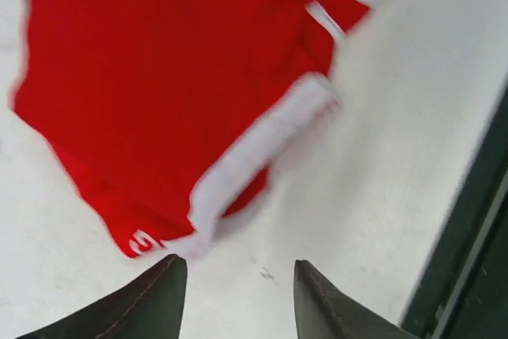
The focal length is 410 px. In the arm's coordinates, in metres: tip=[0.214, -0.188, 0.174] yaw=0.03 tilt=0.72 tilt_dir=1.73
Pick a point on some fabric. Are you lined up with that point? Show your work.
Fabric: pixel (174, 88)
Where the gripper would land if lowered straight down: (272, 205)
Gap right in the picture: about -0.071 m
Gap up in the picture: about 0.084 m
Picture right, in the arm's axes = (cos(yaw), sin(yaw)) = (cos(0.03), sin(0.03)) = (1.000, 0.030)
Picture up, in the arm's axes = (-sin(yaw), cos(yaw)) = (-0.030, 1.000)
Move = gap right * picture right + gap up * picture up = -0.071 * (1.000, 0.030) + 0.084 * (-0.030, 1.000) = (-0.074, 0.082) m
Target = tip + move = (0.214, -0.188) + (-0.074, 0.082) = (0.140, -0.106) m
Length of the move = sqrt((-0.074)^2 + 0.082^2) = 0.110 m
Lined up (within 0.02 m)? 0.110 >= 0.02, so no
